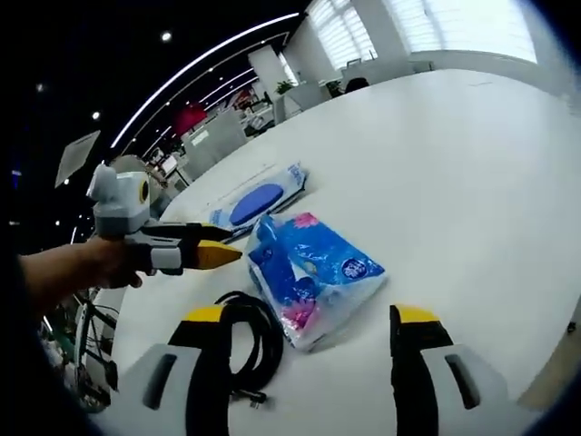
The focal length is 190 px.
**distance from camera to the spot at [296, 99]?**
It's roughly 65.1 in from the lens.

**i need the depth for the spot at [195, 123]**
Roughly 98.7 in.

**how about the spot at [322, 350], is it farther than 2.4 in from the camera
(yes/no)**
yes

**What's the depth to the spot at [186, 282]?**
It's 11.7 in away.

